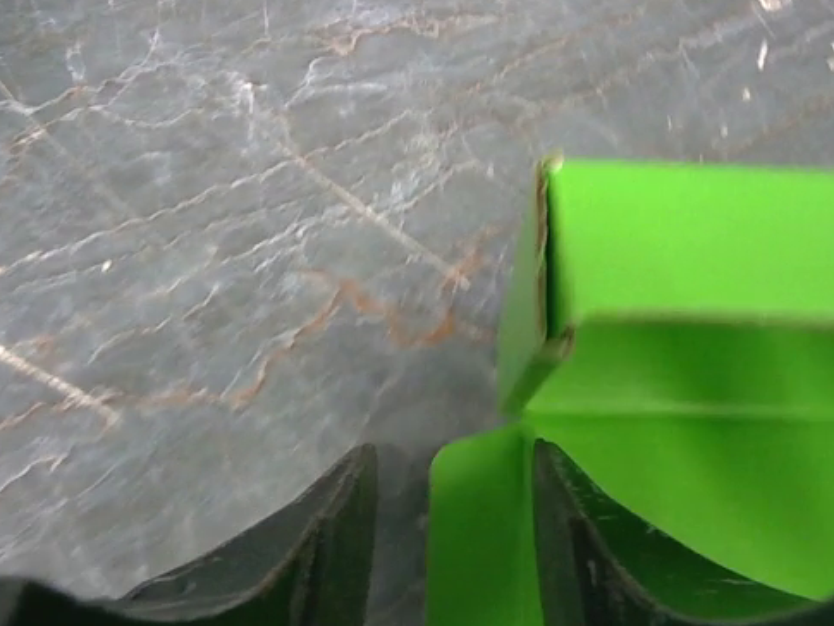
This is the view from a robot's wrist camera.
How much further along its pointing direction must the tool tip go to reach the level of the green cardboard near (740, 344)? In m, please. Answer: 0.014 m
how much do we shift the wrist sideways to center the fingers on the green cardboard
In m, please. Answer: 0.061 m right
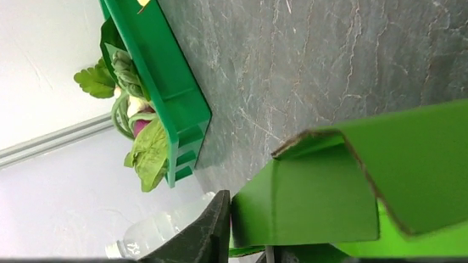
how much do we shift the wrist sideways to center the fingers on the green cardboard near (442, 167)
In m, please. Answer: 0.037 m right
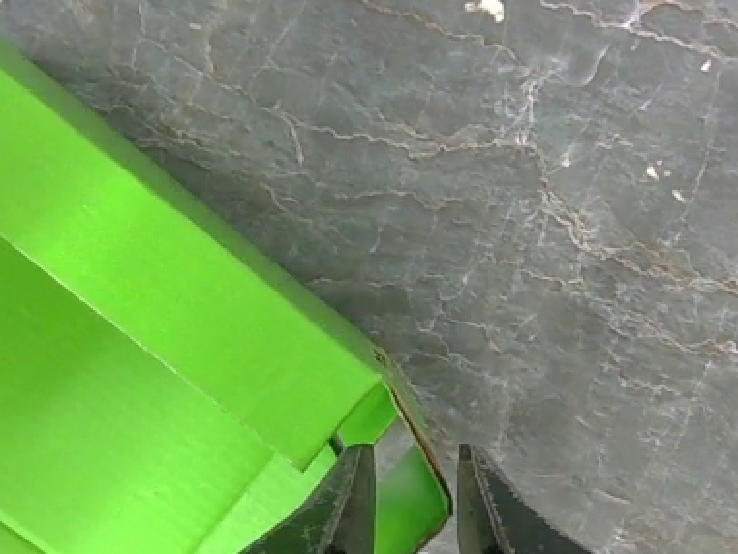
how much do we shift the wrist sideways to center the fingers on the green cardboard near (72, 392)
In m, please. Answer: 0.091 m left
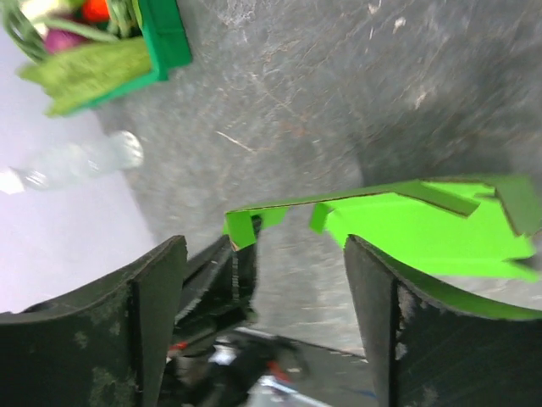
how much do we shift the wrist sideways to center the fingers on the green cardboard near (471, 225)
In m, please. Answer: 0.158 m right
